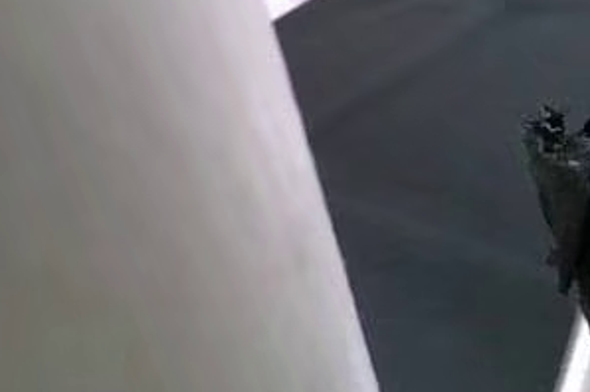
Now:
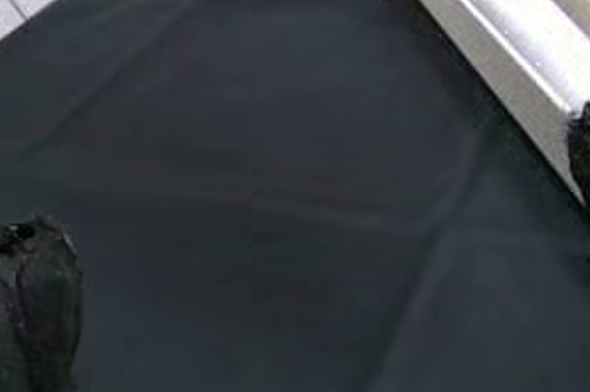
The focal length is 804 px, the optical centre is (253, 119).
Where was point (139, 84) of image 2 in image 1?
[415, 94]
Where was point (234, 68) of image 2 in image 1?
[532, 90]
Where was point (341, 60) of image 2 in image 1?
out of view
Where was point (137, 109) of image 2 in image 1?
[409, 124]
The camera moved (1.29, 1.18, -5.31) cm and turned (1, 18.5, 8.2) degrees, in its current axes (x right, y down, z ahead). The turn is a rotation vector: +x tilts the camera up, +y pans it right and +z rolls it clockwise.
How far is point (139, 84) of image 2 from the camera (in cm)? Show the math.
Same point in image 1: (415, 94)
Lens distortion: small
Corrected for the turn = (415, 94) rotated by (-1, -18.5, -8.2) degrees = (149, 104)
Disparity in y = 104 - 84 = 20 px
Pixels from centre = 104 - 119 = -15 px
Depth = (focal length × move down - pixels from centre × move ahead) / disparity = (804 × 1.18 - (-15) × (-5.31)) / 20 = (948.72 - 79.65) / 20 = 869.07 / 20 = 43.5 cm
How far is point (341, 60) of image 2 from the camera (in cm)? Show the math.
Same point in image 1: out of view, so can't triangulate
Depth ≈ 43.6 cm
